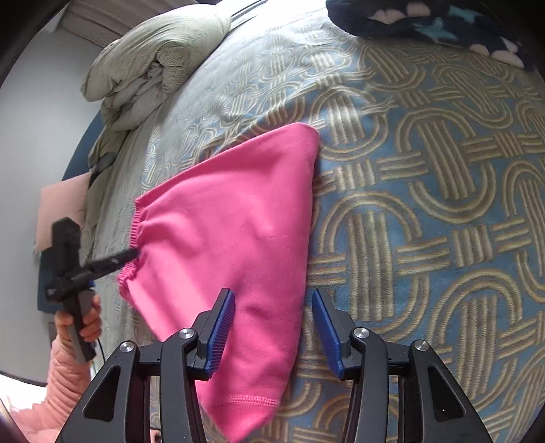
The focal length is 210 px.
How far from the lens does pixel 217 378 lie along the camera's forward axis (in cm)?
10.2

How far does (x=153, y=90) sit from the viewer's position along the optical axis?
518mm

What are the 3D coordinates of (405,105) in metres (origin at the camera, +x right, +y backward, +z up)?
(0.097, -0.108, 0.098)

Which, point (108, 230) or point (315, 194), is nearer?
point (315, 194)

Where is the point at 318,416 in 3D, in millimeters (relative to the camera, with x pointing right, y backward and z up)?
(28, -93, -110)

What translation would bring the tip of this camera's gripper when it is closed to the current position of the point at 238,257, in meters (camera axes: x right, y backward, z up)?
(-0.024, -0.004, 0.025)

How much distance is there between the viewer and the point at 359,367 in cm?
6.1

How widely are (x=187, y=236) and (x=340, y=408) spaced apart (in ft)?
0.58

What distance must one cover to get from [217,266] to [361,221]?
0.10 meters

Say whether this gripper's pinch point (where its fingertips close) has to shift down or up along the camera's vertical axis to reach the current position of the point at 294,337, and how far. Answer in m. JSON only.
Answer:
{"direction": "down", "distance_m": 0.019}

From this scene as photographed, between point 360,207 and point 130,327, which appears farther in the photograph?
point 130,327

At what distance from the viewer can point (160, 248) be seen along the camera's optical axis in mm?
202

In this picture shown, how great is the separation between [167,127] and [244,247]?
1.547 ft

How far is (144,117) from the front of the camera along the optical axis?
0.63 meters

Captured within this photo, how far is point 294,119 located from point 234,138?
0.07 m

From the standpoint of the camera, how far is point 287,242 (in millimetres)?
118

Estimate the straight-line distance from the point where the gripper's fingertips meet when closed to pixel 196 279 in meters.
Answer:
0.07

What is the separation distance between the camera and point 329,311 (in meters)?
0.09

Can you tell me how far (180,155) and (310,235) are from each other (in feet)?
0.89

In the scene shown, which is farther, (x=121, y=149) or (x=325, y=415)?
(x=121, y=149)

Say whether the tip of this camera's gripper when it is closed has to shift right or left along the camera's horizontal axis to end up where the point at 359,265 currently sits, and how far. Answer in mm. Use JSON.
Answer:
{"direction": "right", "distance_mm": 47}

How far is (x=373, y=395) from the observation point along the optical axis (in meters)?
0.04

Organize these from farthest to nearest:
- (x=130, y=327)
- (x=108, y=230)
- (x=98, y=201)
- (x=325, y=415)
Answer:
(x=98, y=201), (x=108, y=230), (x=130, y=327), (x=325, y=415)

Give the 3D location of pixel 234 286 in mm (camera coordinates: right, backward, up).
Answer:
(-24, -127, -30)

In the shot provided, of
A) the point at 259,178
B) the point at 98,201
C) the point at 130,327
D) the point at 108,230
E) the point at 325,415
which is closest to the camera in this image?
the point at 325,415

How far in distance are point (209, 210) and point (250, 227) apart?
0.05 metres

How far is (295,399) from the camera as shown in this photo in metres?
0.10
